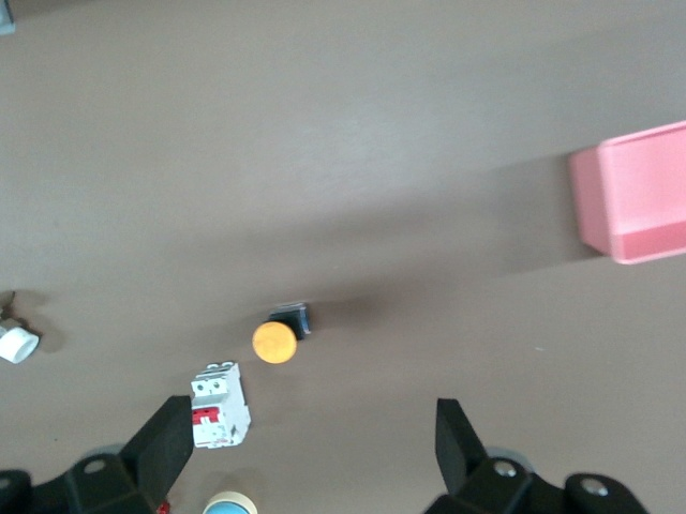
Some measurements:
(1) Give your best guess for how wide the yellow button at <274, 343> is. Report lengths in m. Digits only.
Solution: 0.040
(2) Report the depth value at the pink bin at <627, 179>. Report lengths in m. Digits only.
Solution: 0.413
